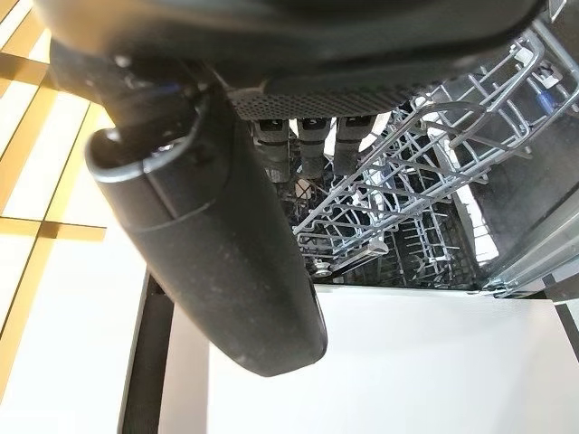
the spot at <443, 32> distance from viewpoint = 42mm.
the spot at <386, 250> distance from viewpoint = 335mm.
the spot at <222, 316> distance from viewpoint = 61mm.
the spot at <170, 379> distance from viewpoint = 235mm.
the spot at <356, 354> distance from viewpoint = 341mm.
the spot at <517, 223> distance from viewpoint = 403mm.
